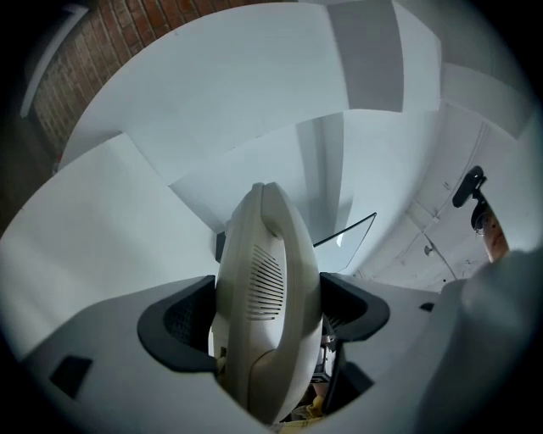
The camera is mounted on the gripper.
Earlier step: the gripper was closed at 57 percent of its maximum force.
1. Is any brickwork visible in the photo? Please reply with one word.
Yes
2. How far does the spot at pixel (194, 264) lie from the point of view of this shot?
Roughly 354 millimetres.
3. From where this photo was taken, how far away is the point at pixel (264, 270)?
Roughly 88 millimetres.
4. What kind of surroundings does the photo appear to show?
The photo shows an indoor space with large white surfaces and a section of brick wall.
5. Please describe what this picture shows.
A wide-angle view shows a pale, elongated plastic object with a slotted vent between two dark gripper fingers, surrounded by white surfaces, with brickwork in the upper left corner.
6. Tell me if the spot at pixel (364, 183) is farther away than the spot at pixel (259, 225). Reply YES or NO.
YES.
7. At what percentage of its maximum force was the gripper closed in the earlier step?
57 percent
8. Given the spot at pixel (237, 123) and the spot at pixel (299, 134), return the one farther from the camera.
The spot at pixel (299, 134).
